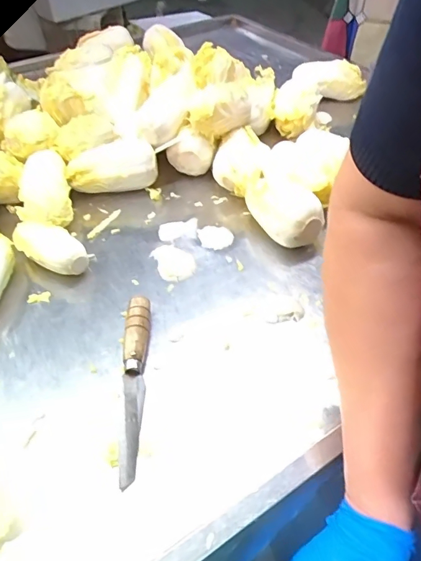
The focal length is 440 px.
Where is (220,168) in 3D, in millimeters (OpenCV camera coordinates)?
(14, -165, 645)

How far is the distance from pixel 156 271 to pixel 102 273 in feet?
0.231

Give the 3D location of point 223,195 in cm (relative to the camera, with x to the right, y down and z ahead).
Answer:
(2.0, -13.3, 68.0)

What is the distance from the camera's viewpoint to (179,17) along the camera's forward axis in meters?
2.364

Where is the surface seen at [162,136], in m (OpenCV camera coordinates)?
(-0.071, -0.215, 0.656)

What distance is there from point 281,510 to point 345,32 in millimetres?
1490

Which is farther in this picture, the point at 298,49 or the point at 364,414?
the point at 298,49

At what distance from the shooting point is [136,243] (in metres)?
0.603

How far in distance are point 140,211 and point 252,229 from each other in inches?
6.74

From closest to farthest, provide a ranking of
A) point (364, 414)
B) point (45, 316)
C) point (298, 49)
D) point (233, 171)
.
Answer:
1. point (364, 414)
2. point (45, 316)
3. point (233, 171)
4. point (298, 49)

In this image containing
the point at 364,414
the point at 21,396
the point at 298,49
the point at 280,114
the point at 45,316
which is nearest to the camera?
the point at 364,414

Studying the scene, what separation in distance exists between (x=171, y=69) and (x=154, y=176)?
0.676 ft

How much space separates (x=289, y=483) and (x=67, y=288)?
349 millimetres

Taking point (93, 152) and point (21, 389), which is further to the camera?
point (93, 152)

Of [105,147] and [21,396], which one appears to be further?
[105,147]

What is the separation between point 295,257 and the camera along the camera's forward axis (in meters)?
0.584

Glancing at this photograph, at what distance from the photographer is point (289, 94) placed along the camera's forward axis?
0.784 m

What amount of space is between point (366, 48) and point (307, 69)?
2.282 ft

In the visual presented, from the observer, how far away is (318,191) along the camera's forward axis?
0.599 metres

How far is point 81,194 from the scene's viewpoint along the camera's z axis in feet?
2.198

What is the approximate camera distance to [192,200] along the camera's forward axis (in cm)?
67.4

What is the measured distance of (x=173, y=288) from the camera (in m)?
0.556

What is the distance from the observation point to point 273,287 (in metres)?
0.554
